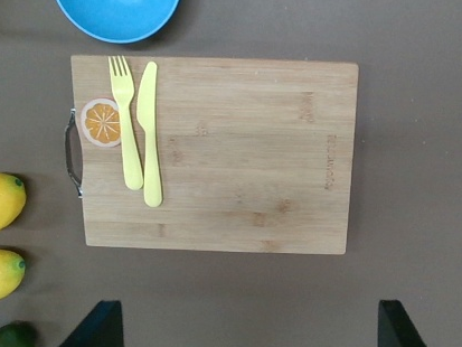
jaw alignment to the orange at (100, 124) ... 19.9 centimetres to the left and 5.7 centimetres up
the orange at (100, 124) forward separation from the gripper tips along the approach axis ... 34.7 centimetres
